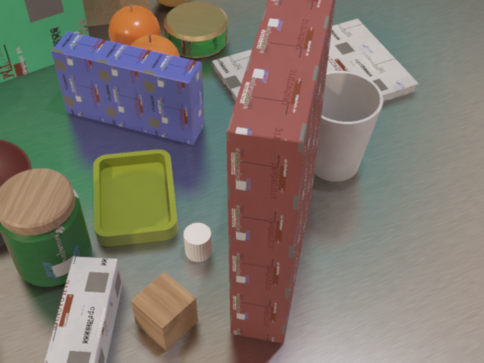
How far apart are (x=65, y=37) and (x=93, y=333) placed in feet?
1.177

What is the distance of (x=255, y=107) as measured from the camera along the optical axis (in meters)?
0.478

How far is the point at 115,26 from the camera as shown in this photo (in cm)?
89.6

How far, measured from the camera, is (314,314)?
68.1 cm

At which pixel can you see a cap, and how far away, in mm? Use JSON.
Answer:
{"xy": [197, 242], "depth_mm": 700}

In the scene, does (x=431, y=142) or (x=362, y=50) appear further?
(x=362, y=50)

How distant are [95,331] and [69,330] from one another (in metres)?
0.023

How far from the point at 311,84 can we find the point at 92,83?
0.387 meters

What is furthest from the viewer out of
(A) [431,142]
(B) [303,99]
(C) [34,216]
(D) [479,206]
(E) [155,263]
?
(A) [431,142]

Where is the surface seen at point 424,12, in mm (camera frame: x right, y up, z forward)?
(259, 240, 1001)

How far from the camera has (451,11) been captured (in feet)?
3.289

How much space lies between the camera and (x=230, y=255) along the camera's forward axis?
22.45 inches

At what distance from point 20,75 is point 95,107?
140 mm

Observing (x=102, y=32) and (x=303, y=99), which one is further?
(x=102, y=32)

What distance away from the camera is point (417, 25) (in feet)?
3.220

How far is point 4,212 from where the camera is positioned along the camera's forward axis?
0.636m

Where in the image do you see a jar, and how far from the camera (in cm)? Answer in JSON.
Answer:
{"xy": [42, 225], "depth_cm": 62.9}

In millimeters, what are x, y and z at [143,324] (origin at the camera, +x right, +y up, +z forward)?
(-92, -133, 657)

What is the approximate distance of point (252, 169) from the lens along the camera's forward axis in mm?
487
